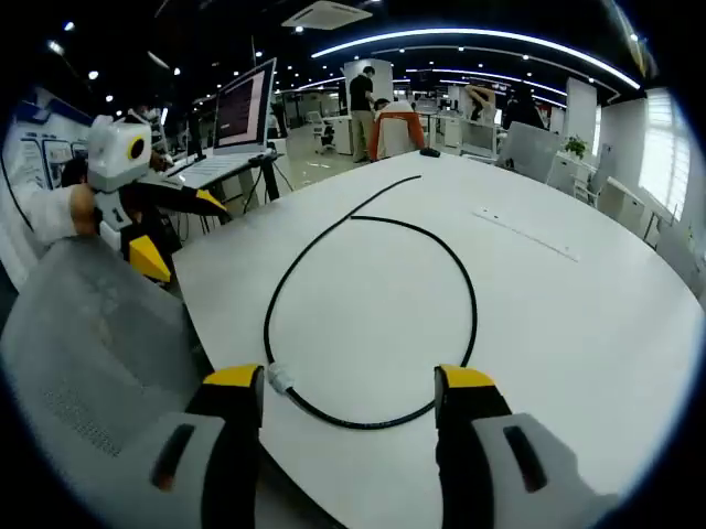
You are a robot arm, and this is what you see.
the spot at pixel (388, 219) depth beyond the spot at pixel (480, 359) (m) ... 0.150
true distance the spot at pixel (365, 202) to the spot at pixel (350, 196) (m) ... 0.033
the spot at pixel (232, 335) depth value (m) ... 0.220
